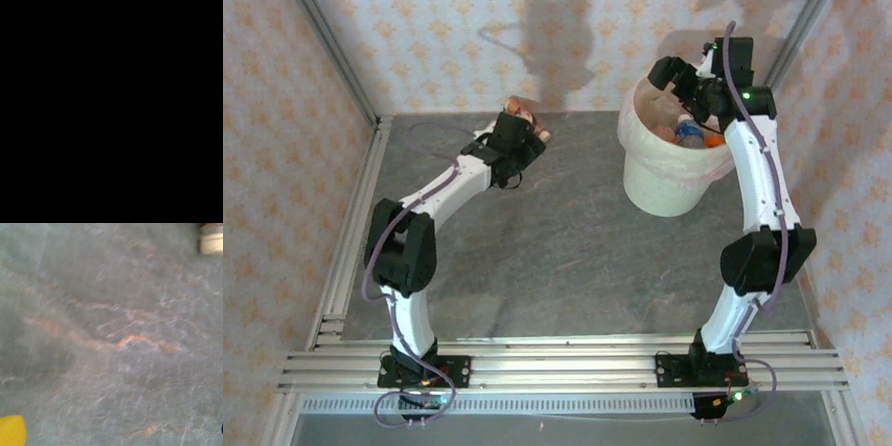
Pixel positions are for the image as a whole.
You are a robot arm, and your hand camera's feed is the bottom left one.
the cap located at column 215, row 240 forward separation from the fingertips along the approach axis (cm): 19.2
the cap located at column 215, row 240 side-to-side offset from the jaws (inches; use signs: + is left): -4.1
